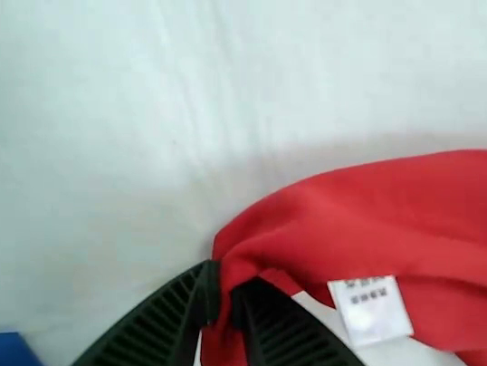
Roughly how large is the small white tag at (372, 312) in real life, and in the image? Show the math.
True size ≈ 2.1 cm
Edges: (360, 279), (382, 340)
Size in the image = sqrt((382 - 360)^2 + (340 - 279)^2) = 65 px
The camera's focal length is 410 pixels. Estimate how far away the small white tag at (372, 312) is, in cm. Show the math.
Distance from the camera = focal length * true size / size in the image = 410 * 2.1 / 65 = 13.2 cm
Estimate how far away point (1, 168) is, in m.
0.14
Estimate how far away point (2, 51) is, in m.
0.13
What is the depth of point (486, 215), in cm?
12.5
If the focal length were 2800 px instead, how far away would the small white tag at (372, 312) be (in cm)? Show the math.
Distance from the camera = focal length * true size / size in the image = 2800 * 2.1 / 65 = 90.5 cm
